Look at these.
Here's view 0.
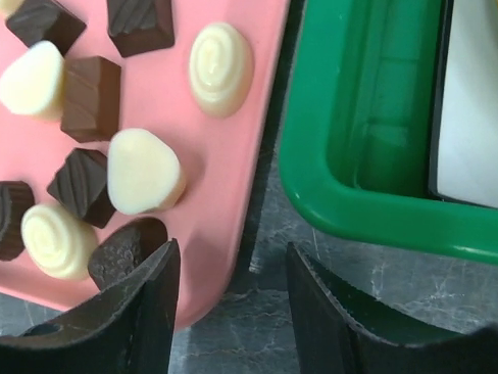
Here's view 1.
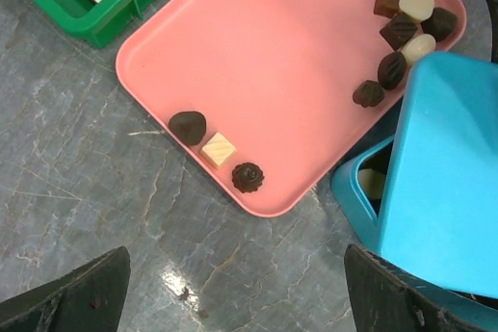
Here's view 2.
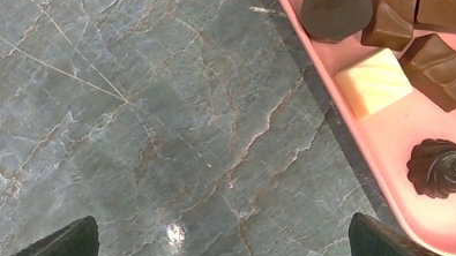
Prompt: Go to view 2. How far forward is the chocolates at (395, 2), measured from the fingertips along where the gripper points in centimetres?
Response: 10.7 centimetres

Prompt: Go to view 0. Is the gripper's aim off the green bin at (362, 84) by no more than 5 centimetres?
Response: no

